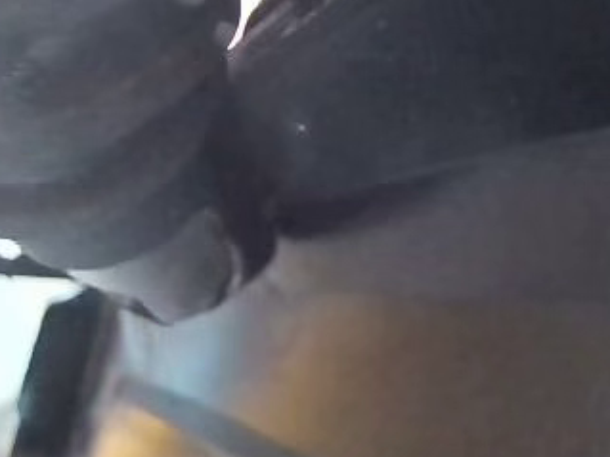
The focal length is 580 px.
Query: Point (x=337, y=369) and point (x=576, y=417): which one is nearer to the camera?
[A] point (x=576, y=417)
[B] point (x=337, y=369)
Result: A
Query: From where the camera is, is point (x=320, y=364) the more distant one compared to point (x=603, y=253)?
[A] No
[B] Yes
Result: B
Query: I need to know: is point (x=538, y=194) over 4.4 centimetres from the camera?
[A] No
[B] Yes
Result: B
